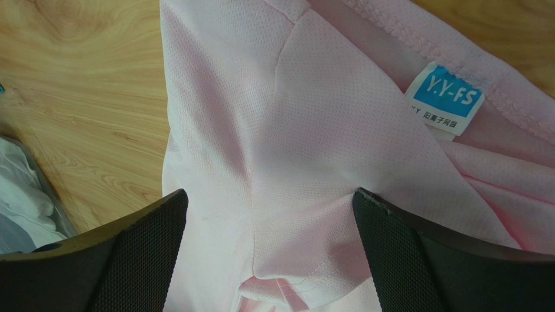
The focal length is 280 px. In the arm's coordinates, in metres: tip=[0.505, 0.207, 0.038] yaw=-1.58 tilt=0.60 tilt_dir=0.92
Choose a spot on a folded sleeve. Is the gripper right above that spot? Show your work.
Folded sleeve: at (312, 259)
Spot straight below the gripper: (276, 183)
Error right in the image ≈ 0.025 m
Error up in the image ≈ -0.043 m
Image right, in the arm's axes = (cos(yaw), sin(yaw)) = (cos(-1.58), sin(-1.58)) = (-0.009, -1.000)
Image up, in the arm's axes = (-sin(yaw), cos(yaw)) = (1.000, -0.009)
Move = error right × image right + error up × image up = 0.025 × (-0.009, -1.000) + (-0.043) × (1.000, -0.009) = (-0.043, -0.025) m
Goal = tip + move = (0.505, 0.207) + (-0.043, -0.025) = (0.462, 0.182) m
Length of the move = √((-0.043)² + (-0.025)²) = 0.050 m
Lined up (within 0.02 m)? 0.050 ≥ 0.02, so no
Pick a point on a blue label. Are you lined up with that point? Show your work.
Blue label: at (445, 97)
Spot straight below the gripper: (276, 183)
Error right in the image ≈ 0.068 m
Error up in the image ≈ 0.055 m
Image right, in the arm's axes = (cos(yaw), sin(yaw)) = (cos(-1.58), sin(-1.58)) = (-0.009, -1.000)
Image up, in the arm's axes = (-sin(yaw), cos(yaw)) = (1.000, -0.009)
Move = error right × image right + error up × image up = 0.068 × (-0.009, -1.000) + 0.055 × (1.000, -0.009) = (0.054, -0.068) m
Goal = tip + move = (0.505, 0.207) + (0.054, -0.068) = (0.559, 0.139) m
Length of the move = √(0.054² + (-0.068)²) = 0.087 m
Lined up (within 0.02 m)? 0.087 ≥ 0.02, so no
